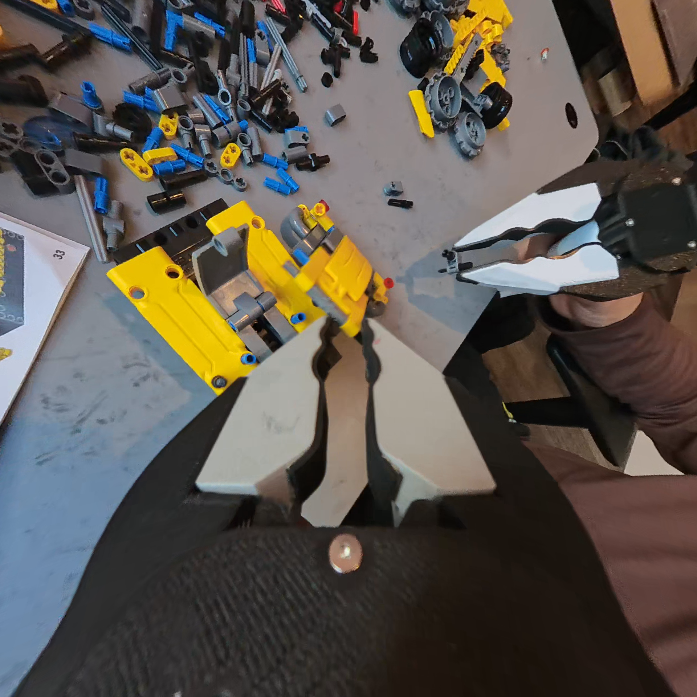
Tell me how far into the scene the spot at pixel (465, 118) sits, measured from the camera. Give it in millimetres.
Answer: The spot at pixel (465, 118) appears at a camera distance of 265 millimetres.
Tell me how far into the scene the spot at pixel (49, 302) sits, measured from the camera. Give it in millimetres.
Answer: The spot at pixel (49, 302) appears at a camera distance of 127 millimetres.
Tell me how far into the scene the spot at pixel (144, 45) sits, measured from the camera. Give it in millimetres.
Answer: The spot at pixel (144, 45) appears at a camera distance of 150 millimetres.
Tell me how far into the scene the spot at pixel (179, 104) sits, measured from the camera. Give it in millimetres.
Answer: The spot at pixel (179, 104) appears at a camera distance of 150 millimetres.
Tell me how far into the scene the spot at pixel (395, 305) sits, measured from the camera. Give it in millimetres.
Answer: The spot at pixel (395, 305) appears at a camera distance of 230 millimetres.
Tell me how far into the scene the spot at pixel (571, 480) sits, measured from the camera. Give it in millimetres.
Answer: The spot at pixel (571, 480) appears at a camera distance of 321 millimetres.
